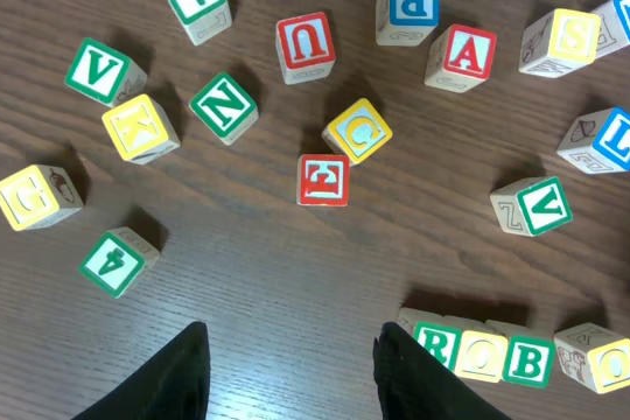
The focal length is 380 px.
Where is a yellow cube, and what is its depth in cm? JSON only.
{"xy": [358, 133], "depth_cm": 22.6}
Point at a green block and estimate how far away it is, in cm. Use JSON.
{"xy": [223, 105], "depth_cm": 22.2}
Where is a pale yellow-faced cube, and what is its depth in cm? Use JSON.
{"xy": [138, 123], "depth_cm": 22.0}
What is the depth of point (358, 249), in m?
0.259
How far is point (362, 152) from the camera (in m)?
0.227
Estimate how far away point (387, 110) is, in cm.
25.7
